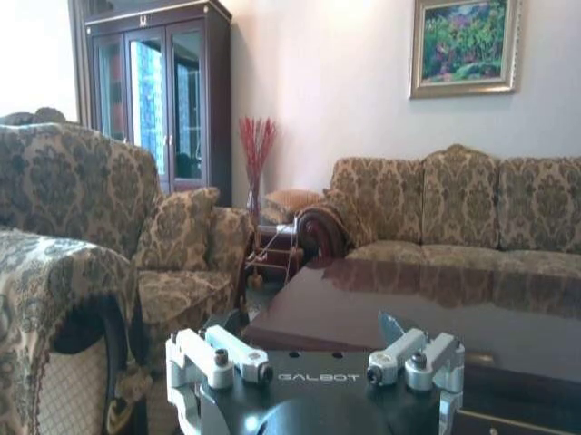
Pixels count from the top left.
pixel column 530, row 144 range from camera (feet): 7.6
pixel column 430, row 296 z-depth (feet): 3.3
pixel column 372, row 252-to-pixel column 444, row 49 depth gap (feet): 1.8
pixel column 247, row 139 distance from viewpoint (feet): 9.4
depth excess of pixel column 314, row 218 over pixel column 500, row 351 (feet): 4.3
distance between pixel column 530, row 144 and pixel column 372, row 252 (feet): 5.1
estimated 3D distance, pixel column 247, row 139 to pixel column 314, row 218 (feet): 3.9
